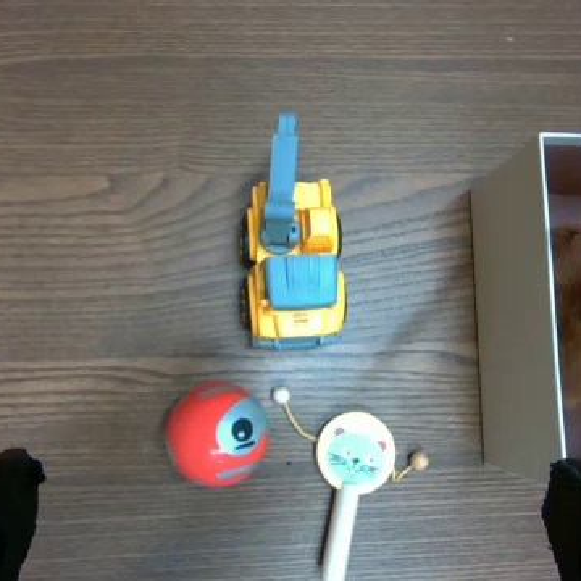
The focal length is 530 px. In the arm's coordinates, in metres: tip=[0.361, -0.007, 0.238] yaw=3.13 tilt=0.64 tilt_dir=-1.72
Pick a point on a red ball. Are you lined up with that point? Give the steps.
Red ball: at (215, 436)
Spot straight below the gripper: (256, 415)
Offset right in the picture ≈ -0.021 m
Offset up in the picture ≈ -0.010 m
Picture right, in the arm's axes = (cos(yaw), sin(yaw)) = (cos(3.13), sin(3.13)) = (-1.000, 0.012)
Picture up, in the arm's axes = (-sin(yaw), cos(yaw)) = (-0.012, -1.000)
Move = offset right × picture right + offset up × picture up = -0.021 × (-1.000, 0.012) + (-0.010) × (-0.012, -1.000) = (0.021, 0.010) m
Goal = tip + move = (0.361, -0.007) + (0.021, 0.010) = (0.382, 0.003) m
Distance to move = √(0.021² + 0.010²) = 0.023 m
Lined up (within 0.02 m)? 0.023 ≥ 0.02, so no
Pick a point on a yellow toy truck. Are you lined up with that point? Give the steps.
Yellow toy truck: at (292, 265)
Spot straight below the gripper: (256, 415)
Offset right in the picture ≈ 0.018 m
Offset up in the picture ≈ 0.080 m
Picture right, in the arm's axes = (cos(yaw), sin(yaw)) = (cos(3.13), sin(3.13)) = (-1.000, 0.012)
Picture up, in the arm's axes = (-sin(yaw), cos(yaw)) = (-0.012, -1.000)
Move = offset right × picture right + offset up × picture up = 0.018 × (-1.000, 0.012) + 0.080 × (-0.012, -1.000) = (-0.019, -0.080) m
Goal = tip + move = (0.361, -0.007) + (-0.019, -0.080) = (0.342, -0.087) m
Distance to move = √((-0.019)² + (-0.080)²) = 0.082 m
Lined up (within 0.02 m)? 0.082 ≥ 0.02, so no
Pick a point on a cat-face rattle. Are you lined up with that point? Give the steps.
Cat-face rattle: at (352, 460)
Spot straight below the gripper: (256, 415)
Offset right in the picture ≈ 0.062 m
Offset up in the picture ≈ -0.029 m
Picture right, in the arm's axes = (cos(yaw), sin(yaw)) = (cos(3.13), sin(3.13)) = (-1.000, 0.012)
Picture up, in the arm's axes = (-sin(yaw), cos(yaw)) = (-0.012, -1.000)
Move = offset right × picture right + offset up × picture up = 0.062 × (-1.000, 0.012) + (-0.029) × (-0.012, -1.000) = (-0.062, 0.030) m
Goal = tip + move = (0.361, -0.007) + (-0.062, 0.030) = (0.299, 0.023) m
Distance to move = √((-0.062)² + 0.030²) = 0.069 m
Lined up (within 0.02 m)? 0.069 ≥ 0.02, so no
